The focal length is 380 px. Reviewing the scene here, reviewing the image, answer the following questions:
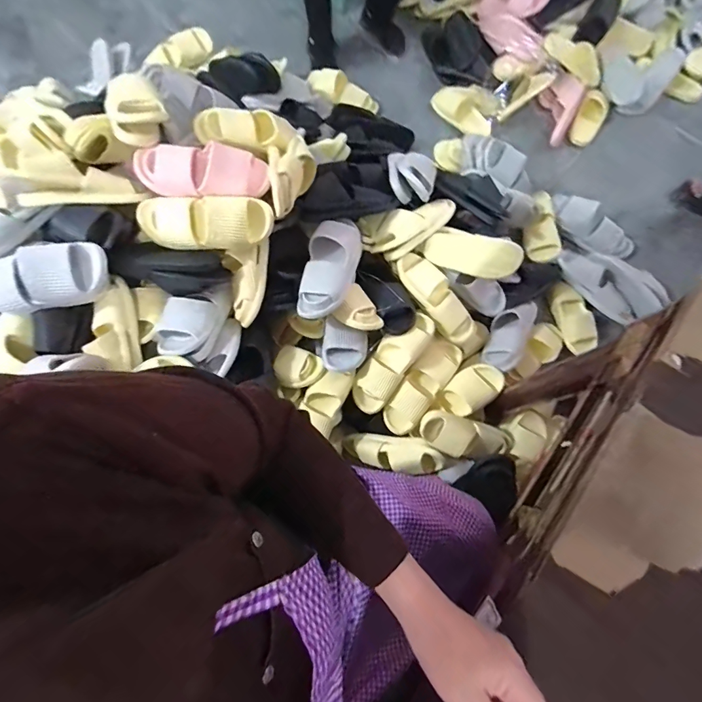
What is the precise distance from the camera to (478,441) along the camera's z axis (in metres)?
0.96

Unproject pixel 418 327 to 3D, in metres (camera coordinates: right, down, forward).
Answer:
(0.173, -0.059, 0.976)

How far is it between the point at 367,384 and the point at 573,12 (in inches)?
62.12

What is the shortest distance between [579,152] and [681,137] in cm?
37.8

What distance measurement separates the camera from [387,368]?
1.00 metres

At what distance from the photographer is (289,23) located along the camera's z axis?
164.1 cm

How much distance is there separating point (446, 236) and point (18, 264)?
38.91 inches

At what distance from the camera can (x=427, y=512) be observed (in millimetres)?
605

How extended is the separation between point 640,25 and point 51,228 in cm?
216.9

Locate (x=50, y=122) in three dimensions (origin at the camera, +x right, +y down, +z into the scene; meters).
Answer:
(-0.714, -0.544, 0.908)

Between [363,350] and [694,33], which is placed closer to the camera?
[363,350]

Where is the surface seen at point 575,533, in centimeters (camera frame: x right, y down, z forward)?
(21.2, 17.2, 36.0)

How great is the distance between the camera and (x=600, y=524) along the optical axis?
0.36 metres

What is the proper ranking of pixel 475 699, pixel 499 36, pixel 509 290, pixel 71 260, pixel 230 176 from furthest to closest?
pixel 499 36
pixel 509 290
pixel 230 176
pixel 71 260
pixel 475 699

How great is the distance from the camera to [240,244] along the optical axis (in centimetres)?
89.2

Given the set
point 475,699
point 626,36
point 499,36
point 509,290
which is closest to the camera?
point 475,699

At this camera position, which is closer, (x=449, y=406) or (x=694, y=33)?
(x=449, y=406)

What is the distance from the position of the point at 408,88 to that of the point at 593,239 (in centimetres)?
91.4

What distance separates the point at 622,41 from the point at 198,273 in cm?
190.8

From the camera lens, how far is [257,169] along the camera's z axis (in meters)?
0.86

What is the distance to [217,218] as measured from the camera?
790 millimetres

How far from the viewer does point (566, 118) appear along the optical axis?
140.0cm

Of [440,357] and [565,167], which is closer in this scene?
[440,357]
